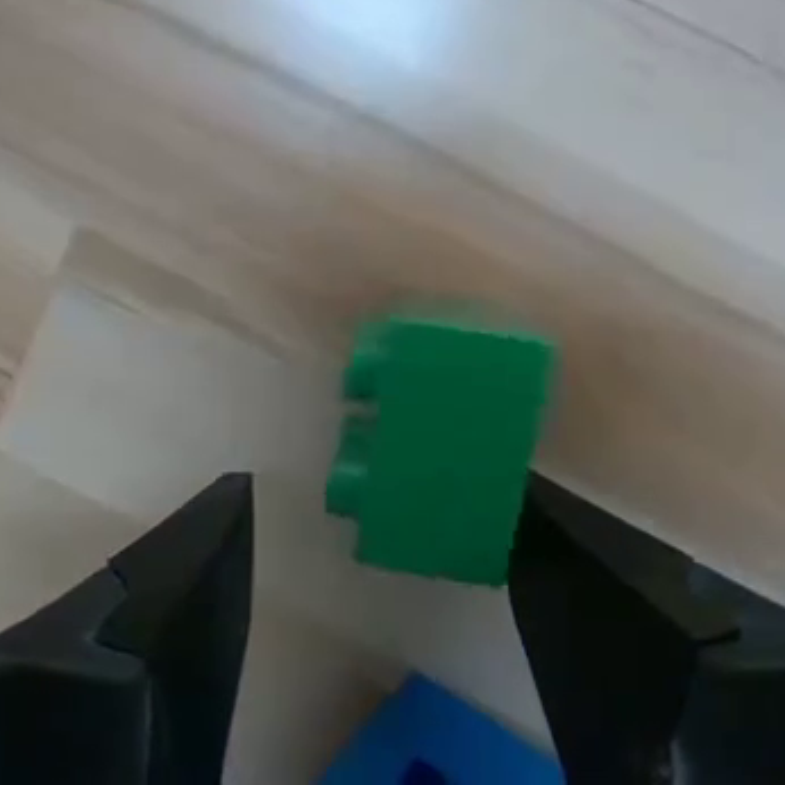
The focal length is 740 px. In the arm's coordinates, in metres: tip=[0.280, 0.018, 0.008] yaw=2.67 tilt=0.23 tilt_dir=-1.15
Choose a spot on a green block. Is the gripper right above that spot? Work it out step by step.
Green block: at (443, 443)
Where the gripper would land: (368, 508)
Offset right in the picture ≈ 0.011 m
Offset up in the picture ≈ 0.017 m
Picture right, in the arm's axes = (cos(yaw), sin(yaw)) = (cos(2.67), sin(2.67)) = (-0.891, 0.454)
Picture up, in the arm's axes = (-sin(yaw), cos(yaw)) = (-0.454, -0.891)
Move = offset right * picture right + offset up * picture up = 0.011 * (-0.891, 0.454) + 0.017 * (-0.454, -0.891) = (-0.018, -0.010) m
Goal = tip + move = (0.280, 0.018) + (-0.018, -0.010) = (0.262, 0.008) m
Length of the move = sqrt((-0.018)^2 + (-0.010)^2) = 0.021 m
Lined up (within 0.02 m)? 0.021 >= 0.02, so no
